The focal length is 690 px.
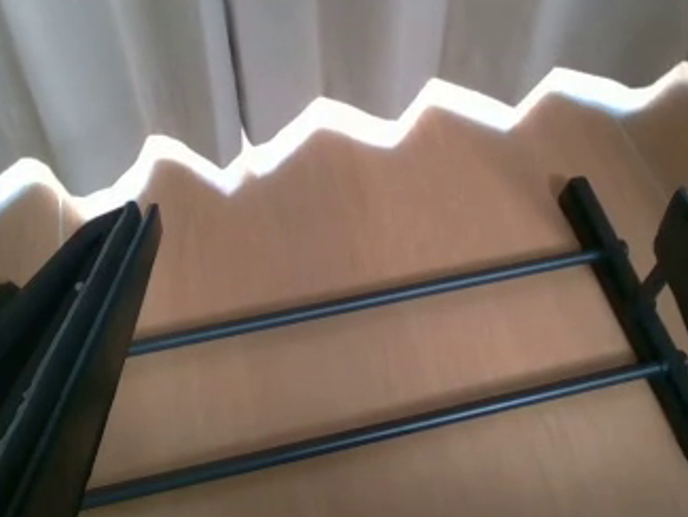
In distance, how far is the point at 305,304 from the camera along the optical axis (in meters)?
0.866

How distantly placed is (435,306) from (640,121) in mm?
478

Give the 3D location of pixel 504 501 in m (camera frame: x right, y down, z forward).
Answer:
(0.169, 0.253, 0.728)

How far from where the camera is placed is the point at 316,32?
882 millimetres

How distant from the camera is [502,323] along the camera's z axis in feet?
2.791

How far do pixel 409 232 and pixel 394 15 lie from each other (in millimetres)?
277

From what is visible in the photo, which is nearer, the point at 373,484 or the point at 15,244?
the point at 373,484

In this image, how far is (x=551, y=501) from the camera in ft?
2.389

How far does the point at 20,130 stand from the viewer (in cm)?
87.1

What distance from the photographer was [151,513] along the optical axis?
722mm

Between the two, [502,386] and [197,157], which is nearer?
[502,386]

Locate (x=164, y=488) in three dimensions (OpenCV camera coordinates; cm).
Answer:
(-18.8, 23.8, 72.9)

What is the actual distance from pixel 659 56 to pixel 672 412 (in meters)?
0.561

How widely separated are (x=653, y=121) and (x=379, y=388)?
620 millimetres

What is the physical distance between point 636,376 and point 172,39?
2.170 ft

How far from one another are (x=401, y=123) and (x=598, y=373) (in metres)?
0.451

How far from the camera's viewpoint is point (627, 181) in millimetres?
986

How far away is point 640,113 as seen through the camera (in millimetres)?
1066

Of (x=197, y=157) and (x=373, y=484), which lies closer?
(x=373, y=484)

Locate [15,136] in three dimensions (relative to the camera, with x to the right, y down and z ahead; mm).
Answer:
(-416, -156, 881)

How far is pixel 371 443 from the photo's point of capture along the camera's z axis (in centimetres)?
76.4
